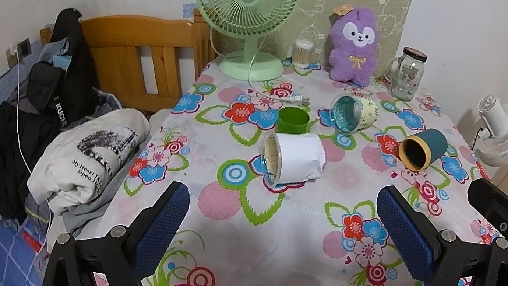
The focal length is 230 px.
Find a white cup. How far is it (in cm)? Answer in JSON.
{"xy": [294, 161], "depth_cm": 26.9}
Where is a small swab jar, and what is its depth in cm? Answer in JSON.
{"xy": [303, 53], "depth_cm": 62.2}
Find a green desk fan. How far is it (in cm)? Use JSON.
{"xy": [248, 9], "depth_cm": 40.5}
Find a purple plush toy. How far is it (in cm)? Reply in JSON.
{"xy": [355, 46], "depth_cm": 55.2}
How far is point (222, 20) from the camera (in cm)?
42.5
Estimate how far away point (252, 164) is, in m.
0.329
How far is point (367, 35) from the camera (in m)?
0.553
